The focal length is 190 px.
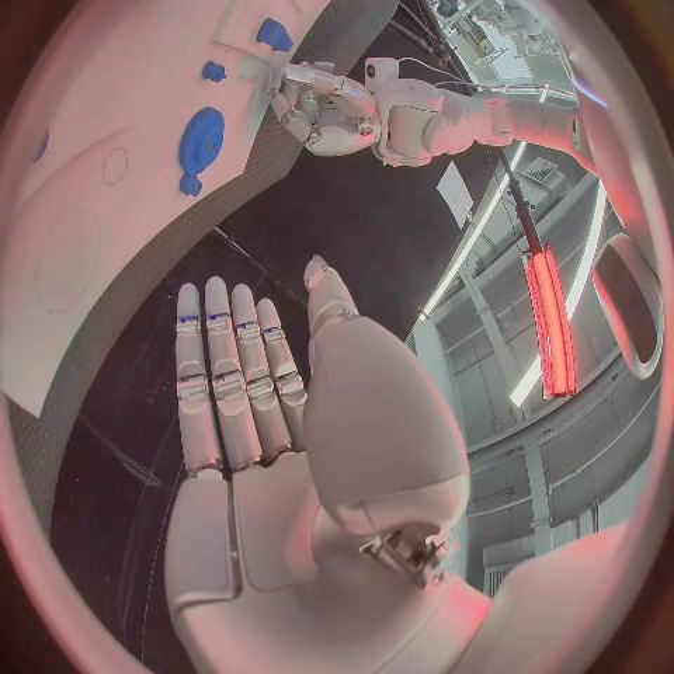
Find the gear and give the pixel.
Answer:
[200,142]

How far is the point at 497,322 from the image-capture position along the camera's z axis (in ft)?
6.592

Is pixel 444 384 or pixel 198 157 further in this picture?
pixel 444 384

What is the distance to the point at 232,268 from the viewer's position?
0.776m

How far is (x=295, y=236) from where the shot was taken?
0.887 meters

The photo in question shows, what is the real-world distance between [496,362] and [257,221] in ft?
9.611

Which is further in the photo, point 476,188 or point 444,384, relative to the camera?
point 444,384

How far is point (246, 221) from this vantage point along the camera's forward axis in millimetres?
806

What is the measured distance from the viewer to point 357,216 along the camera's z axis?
2.960 ft

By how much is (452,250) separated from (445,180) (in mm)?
368

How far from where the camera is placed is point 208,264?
697 mm

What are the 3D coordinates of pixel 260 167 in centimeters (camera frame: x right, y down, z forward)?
(-15.8, -29.8, 33.9)

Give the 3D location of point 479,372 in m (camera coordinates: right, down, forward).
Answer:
(2.076, 0.419, 2.174)

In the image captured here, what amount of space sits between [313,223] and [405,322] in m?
0.769

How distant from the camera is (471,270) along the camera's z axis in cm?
229.6

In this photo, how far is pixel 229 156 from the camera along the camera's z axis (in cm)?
20.5

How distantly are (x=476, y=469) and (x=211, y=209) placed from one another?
2268 millimetres

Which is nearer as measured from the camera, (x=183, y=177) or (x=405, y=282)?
(x=183, y=177)
